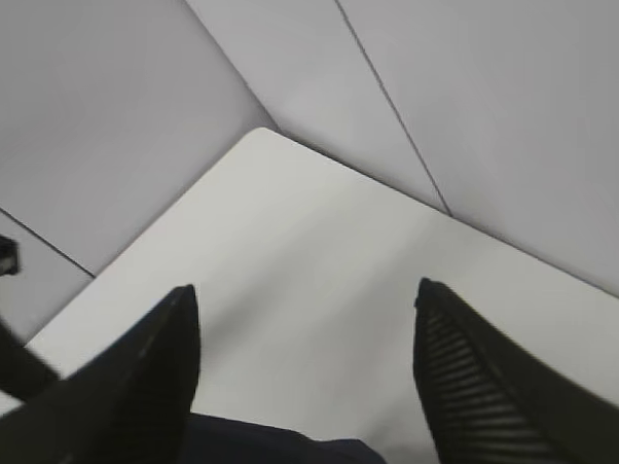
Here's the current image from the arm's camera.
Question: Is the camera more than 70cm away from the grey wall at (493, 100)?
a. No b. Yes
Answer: a

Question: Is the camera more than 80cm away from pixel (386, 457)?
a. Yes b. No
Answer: b

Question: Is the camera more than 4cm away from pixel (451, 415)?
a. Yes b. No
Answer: a

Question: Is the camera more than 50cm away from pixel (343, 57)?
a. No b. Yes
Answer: a

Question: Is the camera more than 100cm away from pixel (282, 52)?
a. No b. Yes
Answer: a

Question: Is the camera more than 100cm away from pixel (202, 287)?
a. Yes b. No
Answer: b

